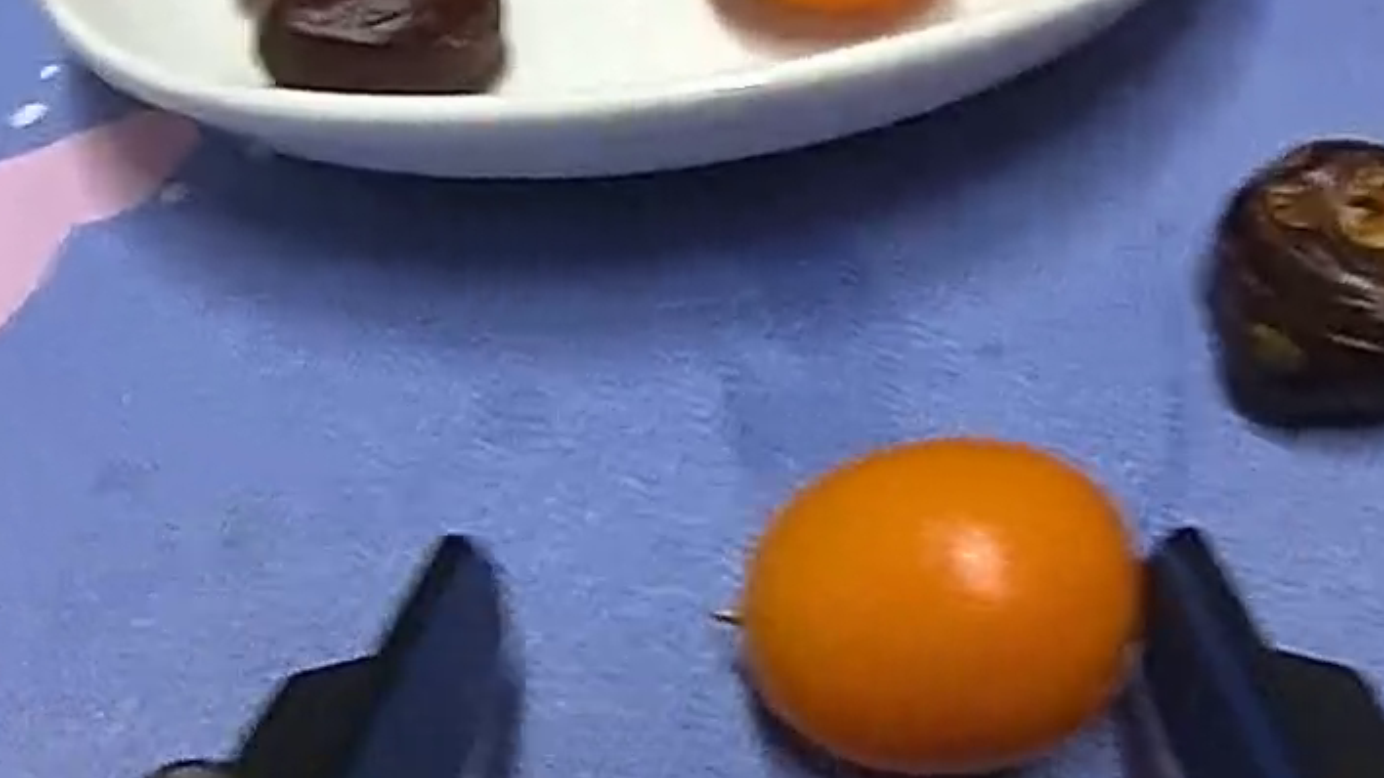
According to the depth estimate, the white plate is 0.196 meters from the camera.
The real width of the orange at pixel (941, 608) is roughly 0.041 meters.
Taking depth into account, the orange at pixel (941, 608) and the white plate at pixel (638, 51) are 0.117 meters apart.
